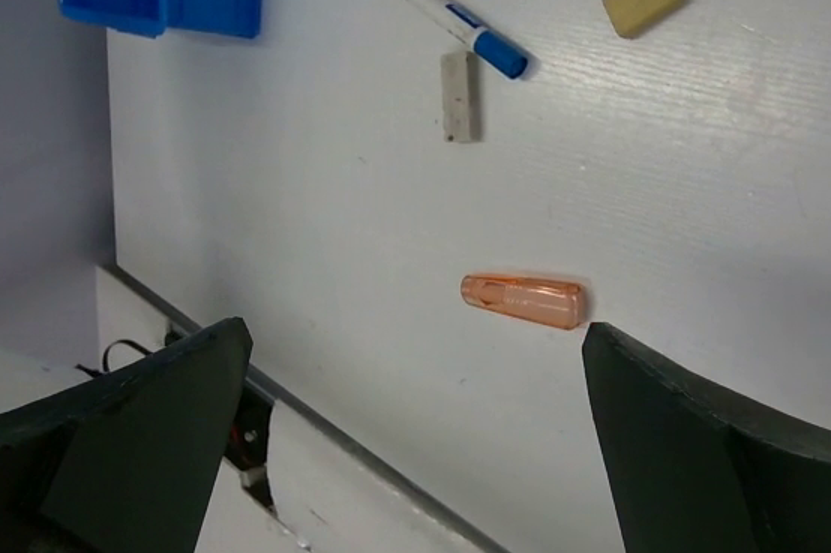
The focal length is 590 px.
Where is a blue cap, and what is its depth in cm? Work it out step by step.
Position in the image: (491, 45)
Opposite edges: (479, 38), (523, 71)
Apparent size = √((523 − 479)² + (71 − 38)²) = 55 px
Real size ≈ 3.3 cm
Depth = focal length × real size / apparent size = 590 × 3.3 / 55 = 35.4 cm
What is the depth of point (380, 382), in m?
0.472
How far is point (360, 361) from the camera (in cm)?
48.2
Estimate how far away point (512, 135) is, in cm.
35.4
